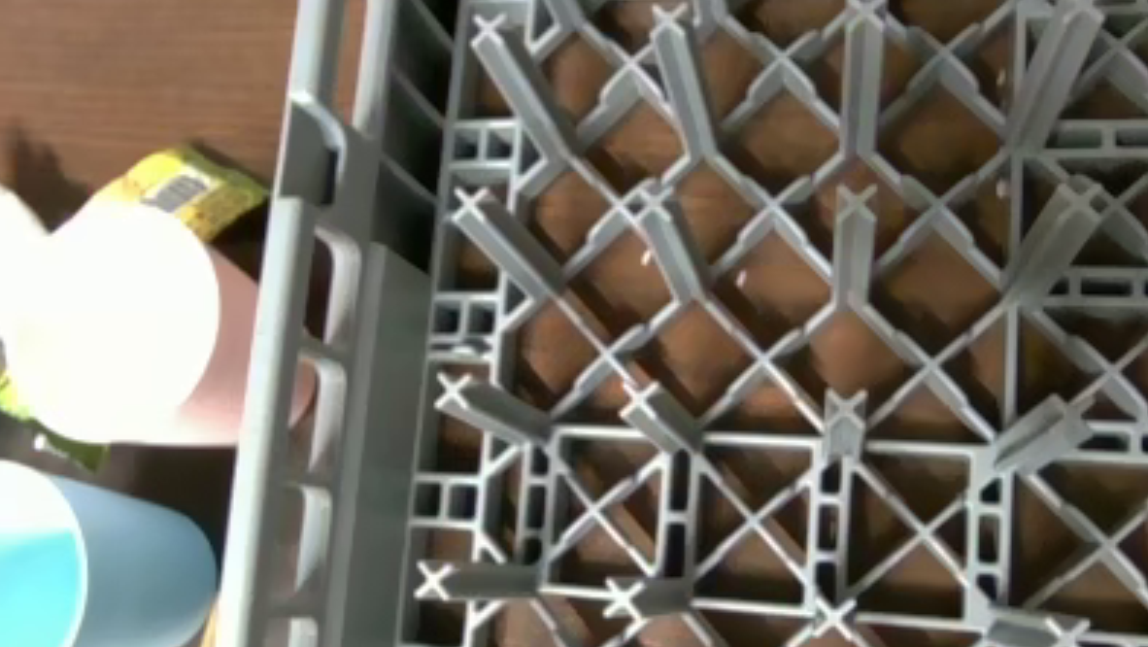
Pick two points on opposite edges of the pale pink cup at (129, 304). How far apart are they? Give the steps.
True size ≈ 7.6 cm
Edge pixels: (124, 440), (134, 204)
Apparent size = √((134 − 124)² + (440 − 204)²) = 236 px
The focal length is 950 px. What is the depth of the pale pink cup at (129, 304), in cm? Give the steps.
Distance from the camera = focal length × true size ÷ apparent size = 950 × 7.6 ÷ 236 = 30.6 cm
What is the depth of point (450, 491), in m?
0.336
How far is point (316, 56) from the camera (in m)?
0.276
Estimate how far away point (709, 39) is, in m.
0.345
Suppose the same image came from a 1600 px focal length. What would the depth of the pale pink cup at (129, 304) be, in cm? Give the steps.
Distance from the camera = focal length × true size ÷ apparent size = 1600 × 7.6 ÷ 236 = 51.5 cm
